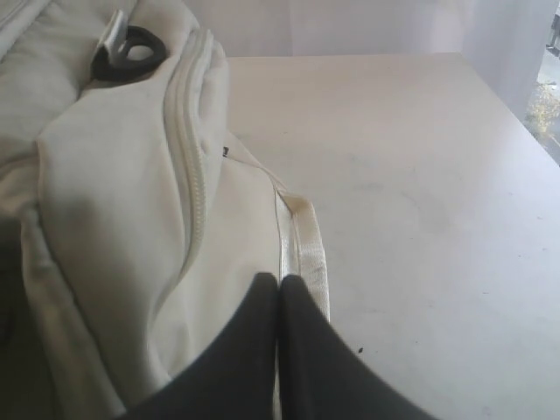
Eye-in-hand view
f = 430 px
From the shiny webbing strap at <302, 249> to the closed side zipper at <193, 157> it is 16.5 cm.
Comparing how far the shiny webbing strap at <302, 249> and the closed side zipper at <193, 157> are from the camera, the farther is the shiny webbing strap.
Point <179, 181> lies at a distance from point <541, 325> of about 26.1 cm.
The camera's distance to point <515, 47> is greater than its distance to point <179, 181> by 58.5 cm.
The camera sees point <256, 322> at a depth of 8.9 cm.
When point <541, 325> and point <76, 91> are compared by distance to the camera, the closer is point <76, 91>.
Point <134, 81> and point <515, 47> sit about 73.1 cm from each other.
